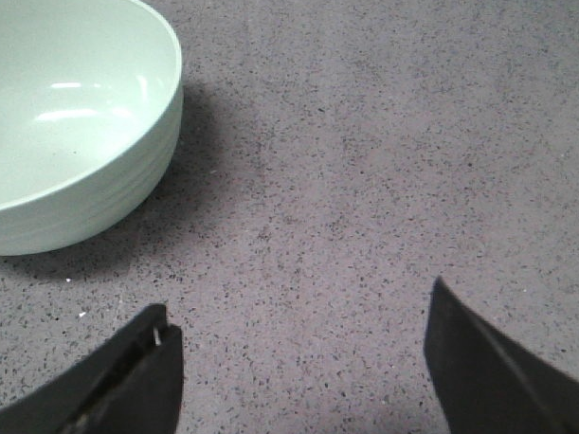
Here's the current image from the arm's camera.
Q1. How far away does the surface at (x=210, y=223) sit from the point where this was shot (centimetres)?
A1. Depth: 32.2 cm.

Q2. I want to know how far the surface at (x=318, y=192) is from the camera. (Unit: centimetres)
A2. Around 33.8 cm.

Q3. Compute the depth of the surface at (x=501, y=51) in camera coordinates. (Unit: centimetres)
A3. Depth: 43.4 cm.

